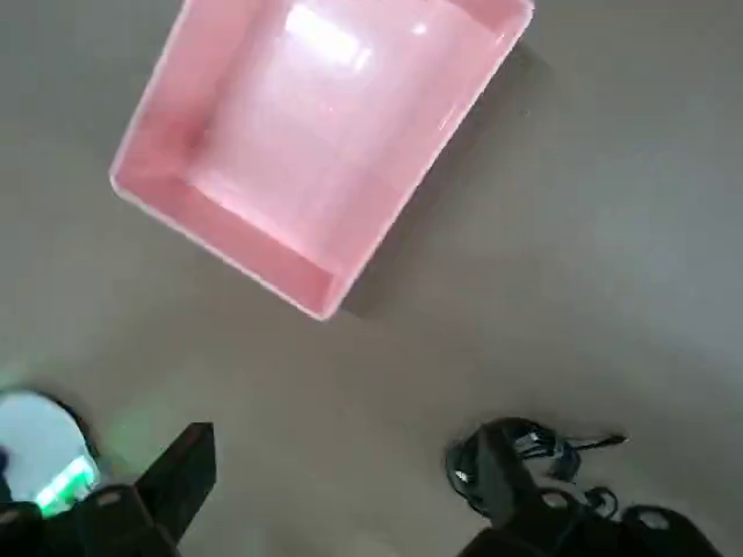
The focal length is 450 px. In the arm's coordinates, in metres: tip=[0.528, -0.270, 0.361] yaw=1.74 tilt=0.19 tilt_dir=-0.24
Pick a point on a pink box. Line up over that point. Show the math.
Pink box: at (293, 121)
Going straight down, the gripper lands at: (395, 236)
Offset right in the image ≈ -0.106 m
Offset up in the image ≈ 0.121 m
Image right, in the arm's axes = (cos(yaw), sin(yaw)) = (cos(1.74), sin(1.74)) = (-0.168, 0.986)
Image up, in the arm's axes = (-sin(yaw), cos(yaw)) = (-0.986, -0.168)
Move = offset right × image right + offset up × image up = -0.106 × (-0.168, 0.986) + 0.121 × (-0.986, -0.168) = (-0.101, -0.125) m
Target = tip + move = (0.528, -0.270) + (-0.101, -0.125) = (0.427, -0.395) m
Length of the move = √((-0.101)² + (-0.125)²) = 0.161 m
Already lined up (within 0.02 m)? 0.161 ≥ 0.02, so no
